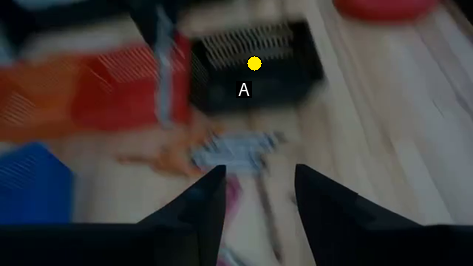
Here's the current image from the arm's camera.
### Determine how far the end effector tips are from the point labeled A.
roughly 263 millimetres

